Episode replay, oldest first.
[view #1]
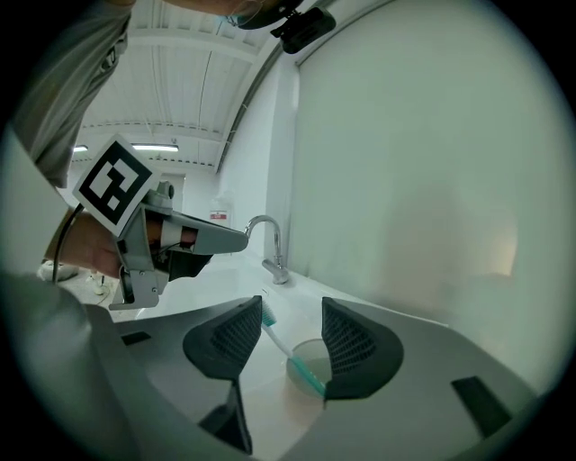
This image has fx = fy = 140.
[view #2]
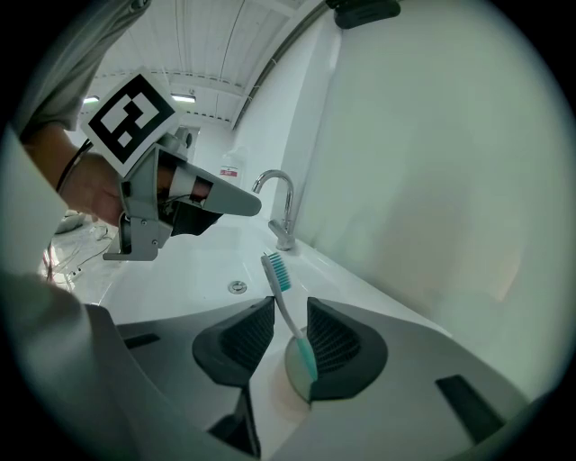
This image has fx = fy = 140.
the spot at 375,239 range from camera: 39.6 cm
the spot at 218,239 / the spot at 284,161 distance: 52.8 cm
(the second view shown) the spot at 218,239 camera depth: 66.8 cm
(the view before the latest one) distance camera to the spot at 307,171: 69.3 cm
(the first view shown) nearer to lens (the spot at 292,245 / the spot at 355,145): the spot at 355,145
